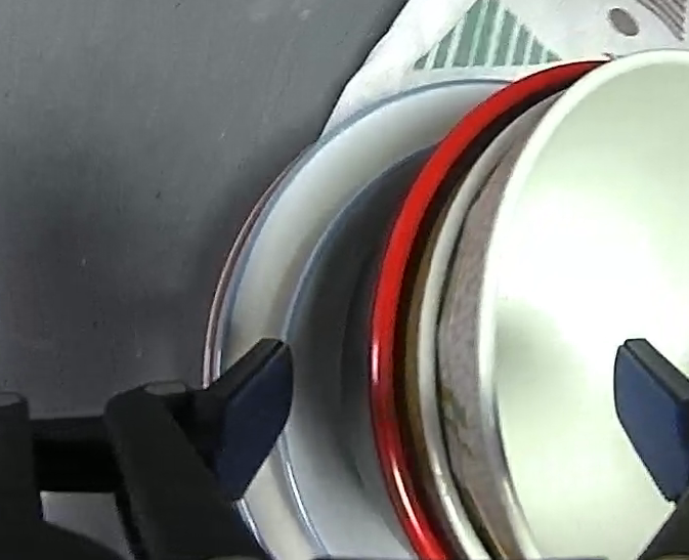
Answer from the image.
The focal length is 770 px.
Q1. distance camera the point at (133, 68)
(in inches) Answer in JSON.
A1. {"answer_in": 10.3}

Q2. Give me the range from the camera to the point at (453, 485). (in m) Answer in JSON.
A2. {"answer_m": 0.152}

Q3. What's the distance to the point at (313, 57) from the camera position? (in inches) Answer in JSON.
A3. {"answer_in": 11.3}

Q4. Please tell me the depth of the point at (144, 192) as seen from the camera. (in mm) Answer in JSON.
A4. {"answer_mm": 258}

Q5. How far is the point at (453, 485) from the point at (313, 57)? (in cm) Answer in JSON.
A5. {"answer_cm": 18.8}

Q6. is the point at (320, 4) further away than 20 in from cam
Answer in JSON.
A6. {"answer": false}

